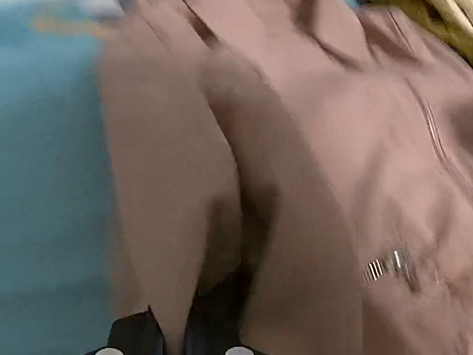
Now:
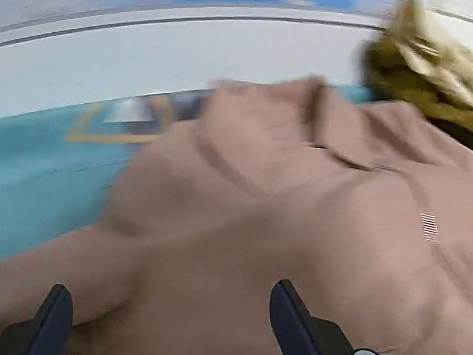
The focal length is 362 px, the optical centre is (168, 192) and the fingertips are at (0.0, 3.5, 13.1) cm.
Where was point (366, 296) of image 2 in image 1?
[373, 186]
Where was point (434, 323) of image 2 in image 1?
[448, 227]
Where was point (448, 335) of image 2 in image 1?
[464, 241]
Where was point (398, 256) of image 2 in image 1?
[405, 152]
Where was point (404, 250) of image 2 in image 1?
[410, 147]
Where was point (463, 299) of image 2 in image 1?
out of view
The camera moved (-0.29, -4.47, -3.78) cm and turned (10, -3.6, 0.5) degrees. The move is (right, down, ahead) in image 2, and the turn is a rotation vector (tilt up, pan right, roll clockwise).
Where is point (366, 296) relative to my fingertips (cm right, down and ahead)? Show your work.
Same point in image 1: (373, 186)
Lens distortion: too large to triangulate
Estimated depth ≈ 22.7 cm
Right of the camera ≈ 14.4 cm
Down from the camera ≈ 7.5 cm
From the fingertips = (right, down, depth) − fingertips = (14.4, 7.5, 22.7) − (0.0, 3.5, 13.1) = (14.4, 4.0, 9.6) cm
Would closing now pinch that exact spot? no
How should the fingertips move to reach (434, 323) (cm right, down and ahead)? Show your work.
Same point in image 1: (448, 227)
Lens distortion: too large to triangulate
Estimated depth ≈ 20.2 cm
Right of the camera ≈ 19.8 cm
Down from the camera ≈ 9.7 cm
From the fingertips = (right, down, depth) − fingertips = (19.8, 9.7, 20.2) − (0.0, 3.5, 13.1) = (19.8, 6.2, 7.1) cm
Would closing now pinch that exact spot? no
